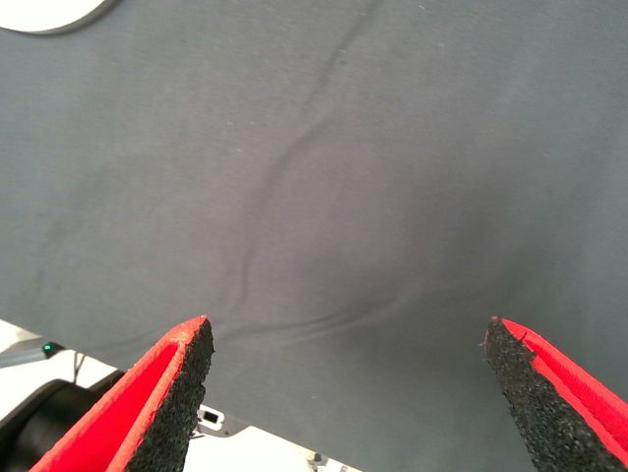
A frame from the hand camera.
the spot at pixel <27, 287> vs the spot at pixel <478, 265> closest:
The spot at pixel <478, 265>
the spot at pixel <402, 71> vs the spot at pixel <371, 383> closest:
The spot at pixel <402, 71>
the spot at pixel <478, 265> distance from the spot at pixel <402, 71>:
98 millimeters
